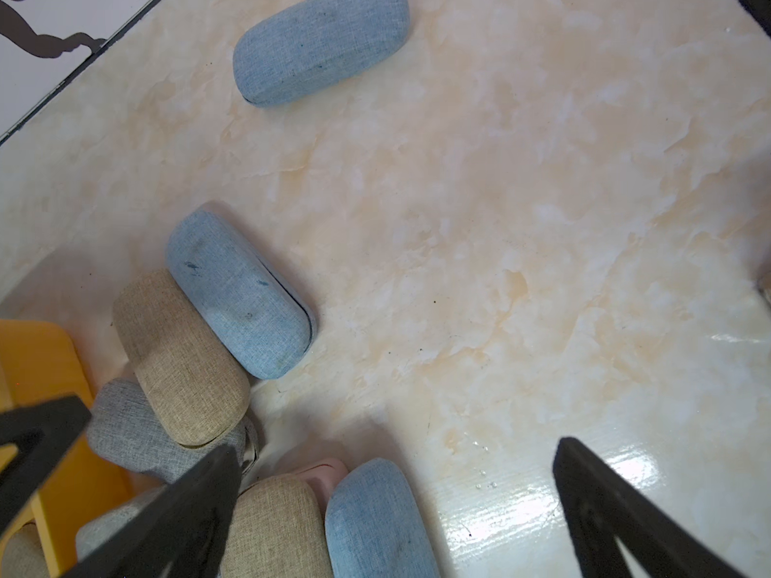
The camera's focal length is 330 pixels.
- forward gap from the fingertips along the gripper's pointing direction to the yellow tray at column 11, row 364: 16 cm
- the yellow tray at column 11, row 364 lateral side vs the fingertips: left
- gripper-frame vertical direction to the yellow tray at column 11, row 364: down
